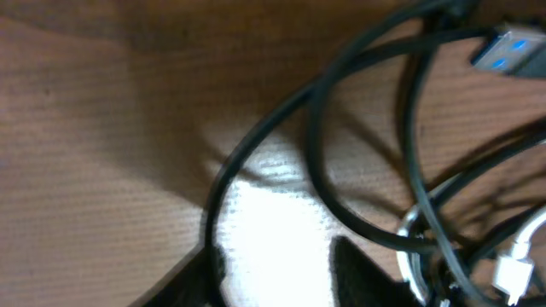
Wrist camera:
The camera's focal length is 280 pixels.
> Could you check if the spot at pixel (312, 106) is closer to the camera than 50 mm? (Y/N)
N
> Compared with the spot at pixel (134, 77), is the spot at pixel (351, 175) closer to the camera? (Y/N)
N
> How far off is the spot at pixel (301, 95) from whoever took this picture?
91 mm
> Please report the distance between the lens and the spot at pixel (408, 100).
95 mm
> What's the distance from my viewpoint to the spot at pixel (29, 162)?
94 mm
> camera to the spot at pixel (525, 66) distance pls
92 mm
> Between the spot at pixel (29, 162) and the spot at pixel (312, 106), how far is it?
98 mm
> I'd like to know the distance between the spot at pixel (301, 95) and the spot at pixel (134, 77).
53 mm
